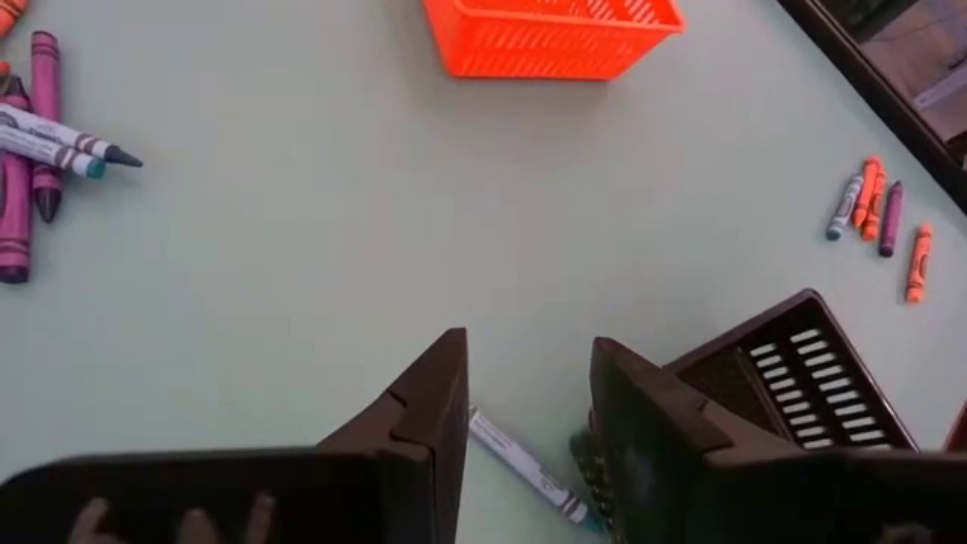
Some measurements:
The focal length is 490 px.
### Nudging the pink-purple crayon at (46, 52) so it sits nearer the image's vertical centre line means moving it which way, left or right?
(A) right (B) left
A

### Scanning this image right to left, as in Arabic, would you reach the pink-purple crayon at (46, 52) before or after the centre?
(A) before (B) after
B

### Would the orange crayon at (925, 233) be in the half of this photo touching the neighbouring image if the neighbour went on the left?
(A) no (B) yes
A

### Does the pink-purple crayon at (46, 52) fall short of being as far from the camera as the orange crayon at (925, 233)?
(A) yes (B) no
A

